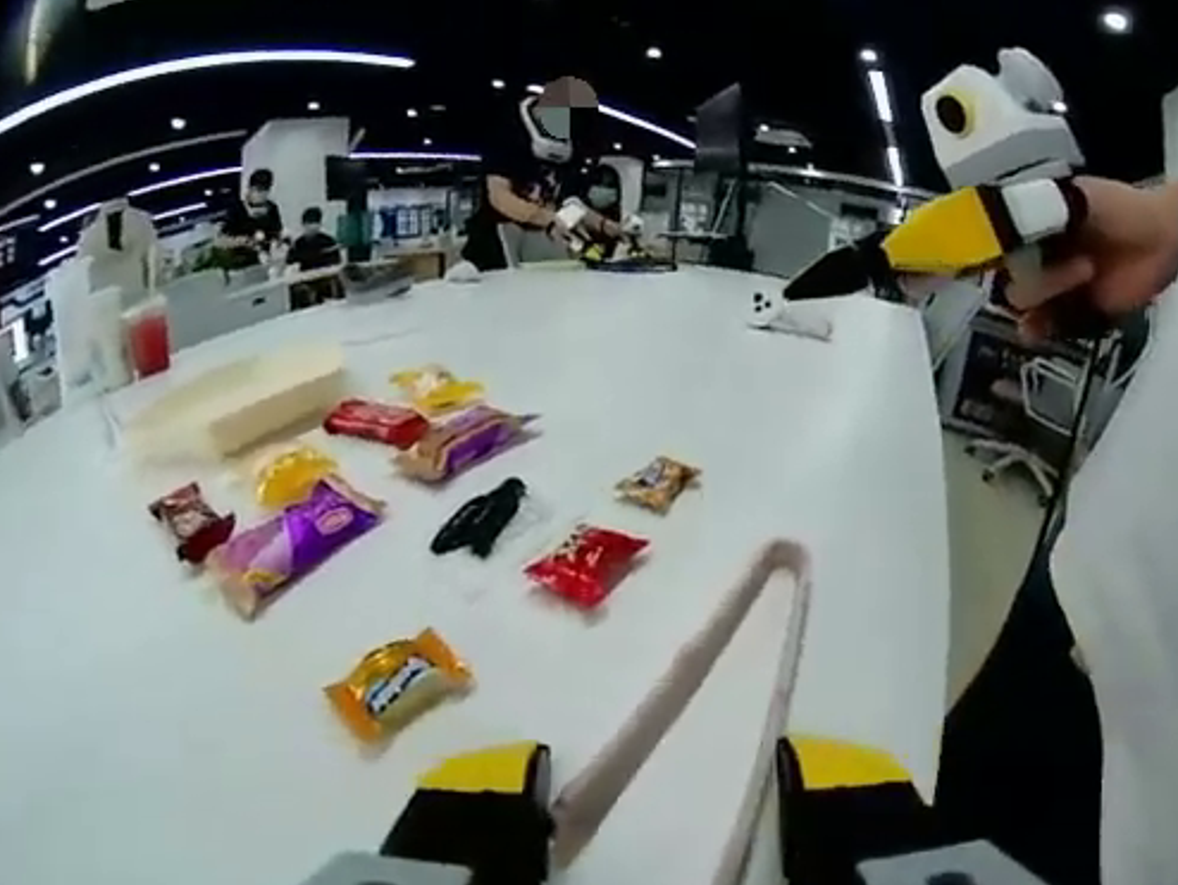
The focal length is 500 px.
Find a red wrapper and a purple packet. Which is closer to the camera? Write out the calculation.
Red wrapper: at (592, 561), depth ~ 18.2 cm
Purple packet: at (273, 552), depth ~ 16.0 cm
Compare the depths: 16.0 < 18.2
Closer to the camera: purple packet
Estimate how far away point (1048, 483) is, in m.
1.937
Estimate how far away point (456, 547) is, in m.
0.193
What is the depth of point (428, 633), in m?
0.148
